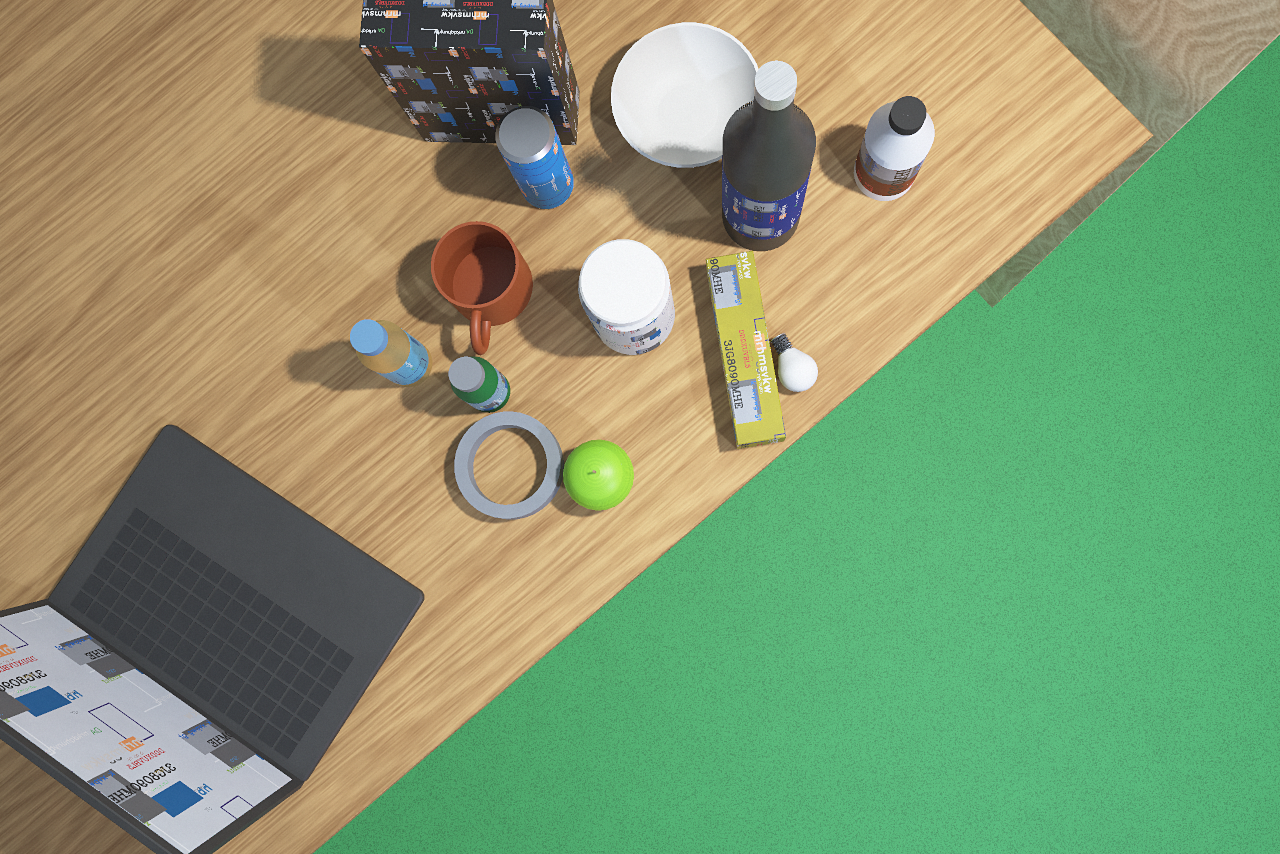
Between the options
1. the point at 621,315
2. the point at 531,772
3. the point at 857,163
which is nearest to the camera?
the point at 621,315

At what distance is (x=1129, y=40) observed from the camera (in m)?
1.074

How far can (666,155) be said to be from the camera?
108.4 cm

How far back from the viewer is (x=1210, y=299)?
1.848 metres

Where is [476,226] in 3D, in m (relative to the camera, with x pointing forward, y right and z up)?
(1.034, -0.152, 0.186)

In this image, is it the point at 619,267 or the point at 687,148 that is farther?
the point at 687,148

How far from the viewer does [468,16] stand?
35.94 inches

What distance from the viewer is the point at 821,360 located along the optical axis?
1.066 m

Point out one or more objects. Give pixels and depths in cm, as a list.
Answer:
- jar (627,296): 95.0 cm
- bottle (766,162): 87.6 cm

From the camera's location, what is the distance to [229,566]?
42.15 inches

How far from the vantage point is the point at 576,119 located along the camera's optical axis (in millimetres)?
1102

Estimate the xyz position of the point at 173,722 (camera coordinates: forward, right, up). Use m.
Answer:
(1.010, -0.424, -0.268)

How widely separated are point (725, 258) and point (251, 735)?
0.633 m

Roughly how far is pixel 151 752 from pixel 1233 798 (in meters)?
1.597

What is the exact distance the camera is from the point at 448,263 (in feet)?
3.513

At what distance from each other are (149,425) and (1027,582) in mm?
1347

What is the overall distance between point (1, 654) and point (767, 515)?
3.864 feet

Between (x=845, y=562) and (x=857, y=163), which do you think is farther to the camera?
(x=845, y=562)
